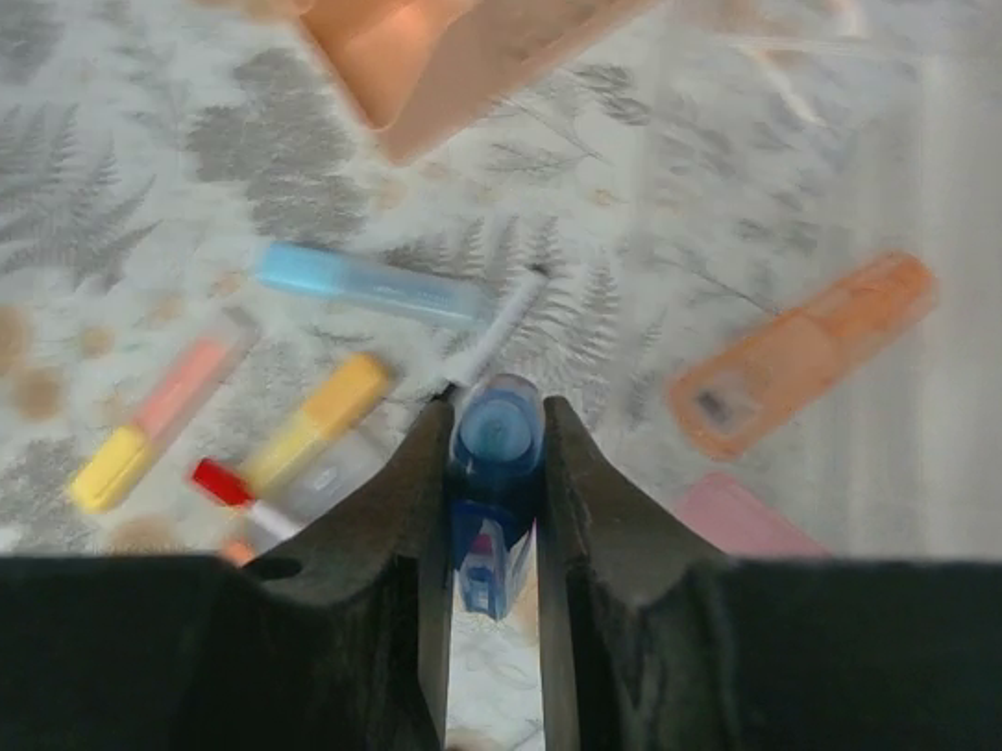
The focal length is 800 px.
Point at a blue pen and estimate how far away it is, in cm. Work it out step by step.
Location: (309, 270)
Edges: (261, 261), (490, 311)
Size in the image = sqrt((490 - 261)^2 + (311 - 261)^2) = 234 px
Physical size: about 11.8 cm
Distance from the camera = focal length * physical size / size in the image = 800 * 11.8 / 234 = 40.3 cm
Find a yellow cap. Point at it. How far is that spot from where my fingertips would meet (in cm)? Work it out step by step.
Where the fingertips would meet: pixel (495, 414), depth: about 14.9 cm
Yellow cap: pixel (119, 465), depth: about 38.5 cm
Forward = object depth - fingertip depth = 38.5 - 14.9 = 23.6 cm
Right of the fingertips: about -18.3 cm
Down from the fingertips: about 5.4 cm
Distance = sqrt(forward^2 + right^2 + down^2) = sqrt(23.6^2 + (-18.3)^2 + 5.4^2) = 30.3 cm
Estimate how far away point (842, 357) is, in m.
0.23
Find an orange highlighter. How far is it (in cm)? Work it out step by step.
Location: (738, 394)
Edges: (686, 432), (919, 262)
Size in the image = sqrt((919 - 686)^2 + (432 - 262)^2) = 288 px
Physical size: about 8.4 cm
Distance from the camera = focal length * physical size / size in the image = 800 * 8.4 / 288 = 23.3 cm
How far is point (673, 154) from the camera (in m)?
0.41
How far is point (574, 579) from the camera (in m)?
0.07
